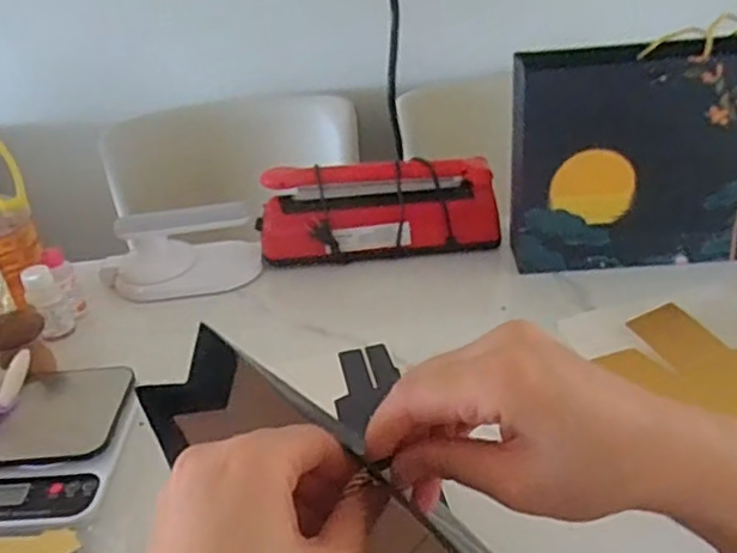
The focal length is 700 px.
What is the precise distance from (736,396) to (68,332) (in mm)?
682

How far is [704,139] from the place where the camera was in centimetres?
74.5

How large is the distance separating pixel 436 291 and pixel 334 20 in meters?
0.794

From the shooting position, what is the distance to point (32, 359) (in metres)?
0.700

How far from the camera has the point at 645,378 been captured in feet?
2.122

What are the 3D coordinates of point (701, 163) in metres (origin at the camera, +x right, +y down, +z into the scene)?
(0.361, -0.123, 0.760)

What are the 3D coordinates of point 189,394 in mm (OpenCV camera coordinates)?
(-95, 62, 371)

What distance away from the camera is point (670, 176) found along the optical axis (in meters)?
0.773

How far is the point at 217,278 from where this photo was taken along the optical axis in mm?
881

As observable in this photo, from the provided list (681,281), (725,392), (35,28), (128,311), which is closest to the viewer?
(725,392)

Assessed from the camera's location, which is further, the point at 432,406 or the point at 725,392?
the point at 725,392

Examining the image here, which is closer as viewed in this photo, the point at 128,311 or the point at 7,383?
the point at 7,383

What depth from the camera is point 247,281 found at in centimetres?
88.5

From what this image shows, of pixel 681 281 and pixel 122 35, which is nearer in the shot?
pixel 681 281

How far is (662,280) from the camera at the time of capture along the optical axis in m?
0.774

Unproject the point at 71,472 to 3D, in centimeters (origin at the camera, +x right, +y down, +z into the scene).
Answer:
(-25.2, 16.6, 59.4)

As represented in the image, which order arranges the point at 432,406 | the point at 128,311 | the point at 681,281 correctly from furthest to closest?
the point at 128,311, the point at 681,281, the point at 432,406

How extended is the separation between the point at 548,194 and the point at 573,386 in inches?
21.70

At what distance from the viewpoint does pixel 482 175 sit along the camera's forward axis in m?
0.850

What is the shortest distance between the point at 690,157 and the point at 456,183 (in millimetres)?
259

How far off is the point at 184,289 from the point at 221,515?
66.9cm

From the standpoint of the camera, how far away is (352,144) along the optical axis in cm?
118.6

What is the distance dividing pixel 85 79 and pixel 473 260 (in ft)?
3.273
